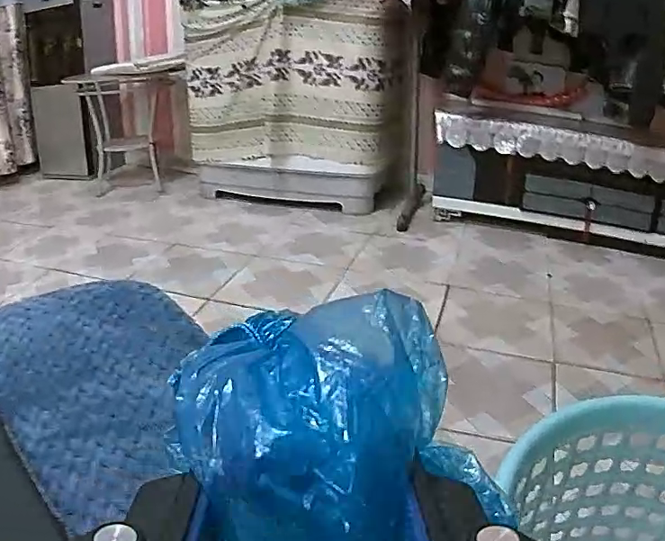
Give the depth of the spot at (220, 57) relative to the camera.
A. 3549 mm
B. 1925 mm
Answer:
B
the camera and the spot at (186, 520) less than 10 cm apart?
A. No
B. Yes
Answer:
B
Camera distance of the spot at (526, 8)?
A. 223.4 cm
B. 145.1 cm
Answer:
B
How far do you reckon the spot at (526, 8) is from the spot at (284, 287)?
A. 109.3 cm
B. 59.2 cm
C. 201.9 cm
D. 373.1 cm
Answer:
A
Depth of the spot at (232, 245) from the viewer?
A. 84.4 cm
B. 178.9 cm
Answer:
B
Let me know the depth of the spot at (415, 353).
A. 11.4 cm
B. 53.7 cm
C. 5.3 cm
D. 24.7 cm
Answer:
A
